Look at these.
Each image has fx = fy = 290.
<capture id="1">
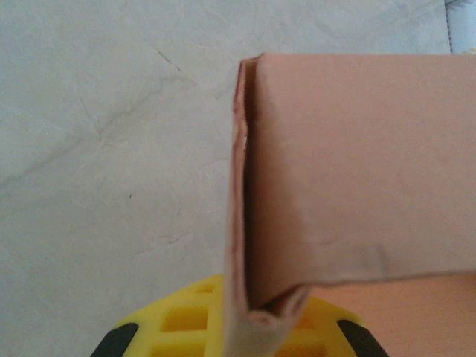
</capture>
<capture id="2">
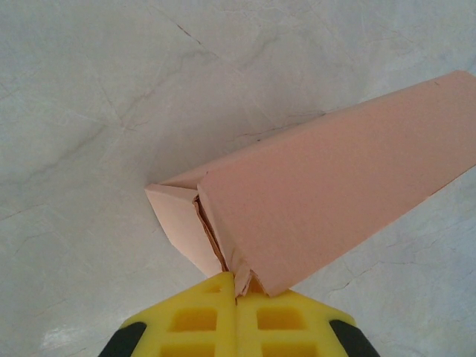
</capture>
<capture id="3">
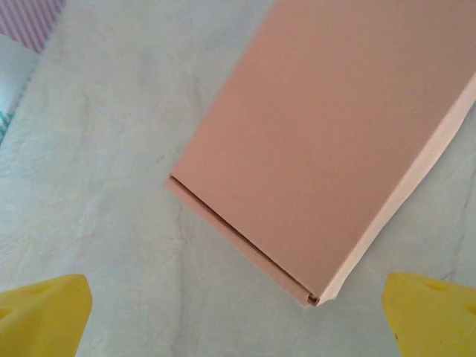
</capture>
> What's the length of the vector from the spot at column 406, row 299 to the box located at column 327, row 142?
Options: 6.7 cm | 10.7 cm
6.7 cm
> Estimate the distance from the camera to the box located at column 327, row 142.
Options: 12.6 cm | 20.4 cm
12.6 cm
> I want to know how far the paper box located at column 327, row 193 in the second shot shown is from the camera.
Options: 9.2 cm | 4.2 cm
9.2 cm
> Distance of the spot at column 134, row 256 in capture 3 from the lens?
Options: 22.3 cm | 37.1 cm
22.3 cm
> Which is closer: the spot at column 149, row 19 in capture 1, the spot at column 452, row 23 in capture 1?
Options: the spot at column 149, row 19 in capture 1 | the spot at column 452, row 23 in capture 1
the spot at column 149, row 19 in capture 1
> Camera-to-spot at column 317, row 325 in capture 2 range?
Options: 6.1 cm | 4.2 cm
6.1 cm
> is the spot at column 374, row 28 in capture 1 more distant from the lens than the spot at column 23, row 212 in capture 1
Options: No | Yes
Yes
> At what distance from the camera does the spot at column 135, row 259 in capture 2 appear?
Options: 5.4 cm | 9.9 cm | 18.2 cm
18.2 cm
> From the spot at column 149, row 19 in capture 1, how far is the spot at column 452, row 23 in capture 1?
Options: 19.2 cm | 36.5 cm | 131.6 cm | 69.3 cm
69.3 cm
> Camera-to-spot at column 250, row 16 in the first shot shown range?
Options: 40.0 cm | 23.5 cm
23.5 cm
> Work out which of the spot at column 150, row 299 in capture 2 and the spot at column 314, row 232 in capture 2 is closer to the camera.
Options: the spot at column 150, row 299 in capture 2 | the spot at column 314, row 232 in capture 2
the spot at column 314, row 232 in capture 2
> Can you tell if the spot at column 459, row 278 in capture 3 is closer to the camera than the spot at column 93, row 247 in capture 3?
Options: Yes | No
Yes
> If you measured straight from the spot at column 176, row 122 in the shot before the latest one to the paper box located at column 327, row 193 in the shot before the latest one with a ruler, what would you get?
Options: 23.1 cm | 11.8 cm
11.8 cm
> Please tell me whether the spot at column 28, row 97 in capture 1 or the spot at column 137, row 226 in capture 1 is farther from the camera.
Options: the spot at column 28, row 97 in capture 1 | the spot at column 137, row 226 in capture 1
the spot at column 137, row 226 in capture 1
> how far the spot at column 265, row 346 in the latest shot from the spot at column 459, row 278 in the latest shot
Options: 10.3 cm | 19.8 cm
10.3 cm
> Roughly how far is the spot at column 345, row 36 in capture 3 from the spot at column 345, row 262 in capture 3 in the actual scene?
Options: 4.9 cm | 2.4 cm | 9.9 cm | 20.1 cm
9.9 cm
